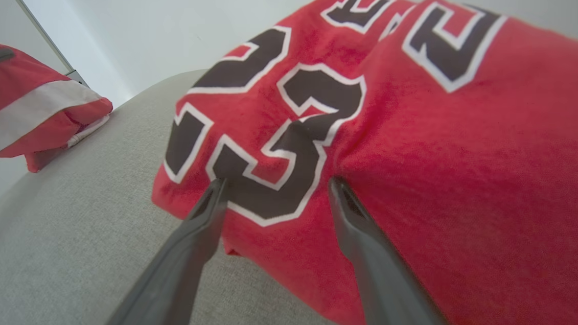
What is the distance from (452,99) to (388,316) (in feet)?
0.204

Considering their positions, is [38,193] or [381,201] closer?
[381,201]

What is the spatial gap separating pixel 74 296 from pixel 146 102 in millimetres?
317

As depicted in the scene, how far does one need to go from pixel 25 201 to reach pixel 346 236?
40.4cm

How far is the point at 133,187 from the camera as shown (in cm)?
22.8

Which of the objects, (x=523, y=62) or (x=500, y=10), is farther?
(x=500, y=10)

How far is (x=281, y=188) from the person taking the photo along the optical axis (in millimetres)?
101

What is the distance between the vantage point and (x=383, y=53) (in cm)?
8.9

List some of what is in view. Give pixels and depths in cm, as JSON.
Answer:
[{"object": "number", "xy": [278, 183], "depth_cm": 10.0}]

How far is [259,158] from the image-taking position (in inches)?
3.81

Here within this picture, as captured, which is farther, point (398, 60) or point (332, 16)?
point (332, 16)

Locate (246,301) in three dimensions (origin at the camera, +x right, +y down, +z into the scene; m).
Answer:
(-0.022, 0.073, 0.126)

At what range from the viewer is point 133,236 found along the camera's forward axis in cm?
18.5

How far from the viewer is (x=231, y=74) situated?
108mm

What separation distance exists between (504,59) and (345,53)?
2.19 inches

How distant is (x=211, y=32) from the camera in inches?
25.61

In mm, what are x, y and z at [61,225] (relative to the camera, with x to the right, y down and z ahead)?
(-218, 60, 228)

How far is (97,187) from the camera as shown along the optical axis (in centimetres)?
25.2
